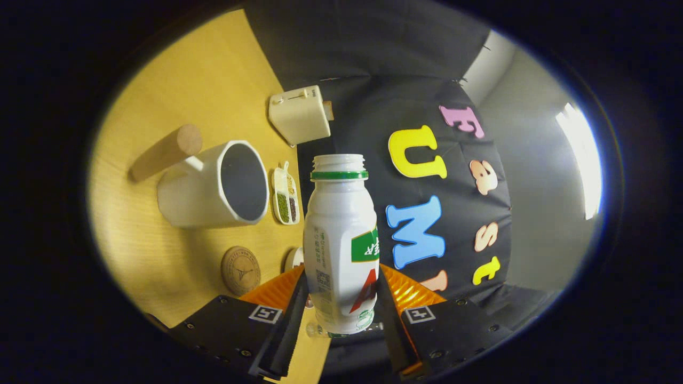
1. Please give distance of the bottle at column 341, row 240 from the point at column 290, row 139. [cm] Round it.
It comes to 55 cm.
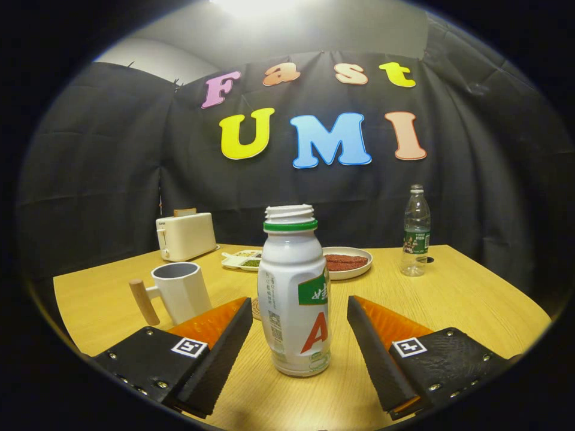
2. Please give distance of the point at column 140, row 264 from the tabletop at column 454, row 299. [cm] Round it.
It comes to 87 cm.
